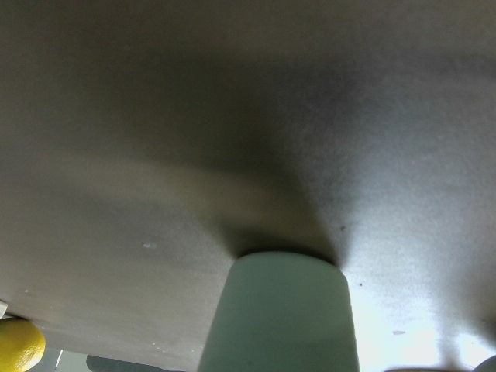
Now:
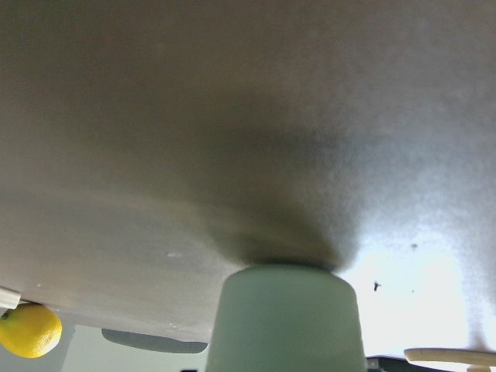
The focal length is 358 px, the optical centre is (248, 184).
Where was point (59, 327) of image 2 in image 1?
[42, 344]
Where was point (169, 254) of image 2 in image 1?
[145, 245]
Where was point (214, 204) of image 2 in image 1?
[177, 185]
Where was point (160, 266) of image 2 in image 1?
[139, 261]
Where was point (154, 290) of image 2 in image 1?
[135, 293]
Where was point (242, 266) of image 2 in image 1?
[211, 259]
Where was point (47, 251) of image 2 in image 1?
[36, 244]
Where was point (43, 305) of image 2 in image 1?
[28, 321]
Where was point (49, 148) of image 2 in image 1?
[44, 128]
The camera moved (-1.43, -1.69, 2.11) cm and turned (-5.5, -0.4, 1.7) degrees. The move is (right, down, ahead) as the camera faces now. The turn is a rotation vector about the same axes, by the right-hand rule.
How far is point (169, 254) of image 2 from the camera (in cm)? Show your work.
Match in image 1: (145, 245)
Lens distortion: small
Without the rotation = (145, 245) rotated by (5.5, 0.4, -1.7) degrees = (150, 213)
Parallax in y = 213 - 254 = -41 px
Pixels from centre = 213 - 184 = 29 px
Depth = (focal length * move down - pixels from centre * move ahead) / parallax = (358 * (-1.69) - 29 * 2.11) / (-41) = (-605.02 - 61.19) / (-41) = -666.21 / (-41) = 16.2 cm
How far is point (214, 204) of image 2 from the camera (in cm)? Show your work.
Match in image 1: (177, 185)
Lens distortion: small
Without the rotation = (177, 185) rotated by (5.5, 0.4, -1.7) degrees = (179, 153)
Parallax in y = 153 - 204 = -51 px
Pixels from centre = 153 - 184 = -31 px
Depth = (focal length * move down - pixels from centre * move ahead) / parallax = (358 * (-1.69) - (-31) * 2.11) / (-51) = (-605.02 - (-65.41)) / (-51) = -539.61 / (-51) = 10.6 cm
